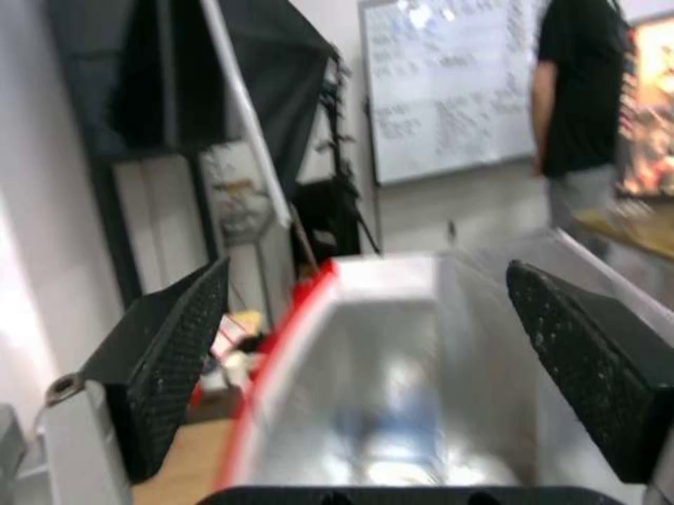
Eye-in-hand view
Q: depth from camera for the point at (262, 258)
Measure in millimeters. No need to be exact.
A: Roughly 1711 mm.
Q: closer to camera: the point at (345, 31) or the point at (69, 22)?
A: The point at (69, 22).
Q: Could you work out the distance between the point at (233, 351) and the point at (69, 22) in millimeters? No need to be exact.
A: Roughly 778 mm.
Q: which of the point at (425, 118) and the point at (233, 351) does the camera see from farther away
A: The point at (425, 118).
